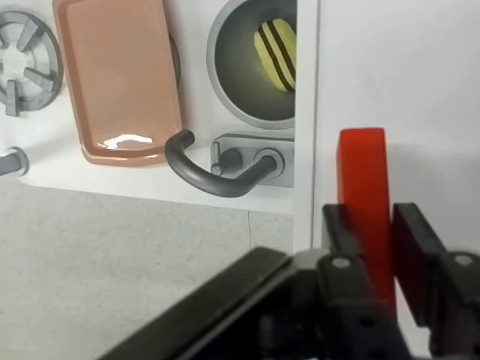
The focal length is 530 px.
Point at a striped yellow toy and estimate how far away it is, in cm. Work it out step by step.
Position in the image: (274, 36)
Endpoints: (274, 19), (274, 86)
Span in pixels = 86 - 19 = 67 px
Actual span ≈ 8.0 cm
Distance = focal length * actual span / span in pixels = 530 * 8.0 / 67 = 63.3 cm
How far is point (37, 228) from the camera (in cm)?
141.5
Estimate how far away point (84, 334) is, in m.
1.45
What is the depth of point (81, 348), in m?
1.47
